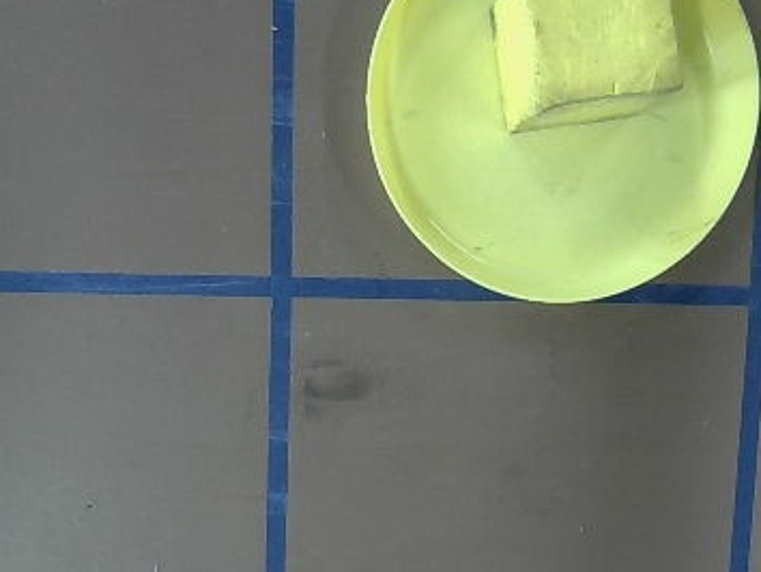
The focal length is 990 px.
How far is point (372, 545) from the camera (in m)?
0.505
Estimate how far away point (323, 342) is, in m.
0.490
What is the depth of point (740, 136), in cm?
47.2
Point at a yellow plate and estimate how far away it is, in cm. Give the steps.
Pixel: (560, 216)
Edges: (368, 104), (757, 104)
Span in pixels = 757 - 368 = 389 px
Physical span ~ 18.4 cm
Distance from the camera = focal length * physical span / span in pixels = 990 * 18.4 / 389 = 46.8 cm
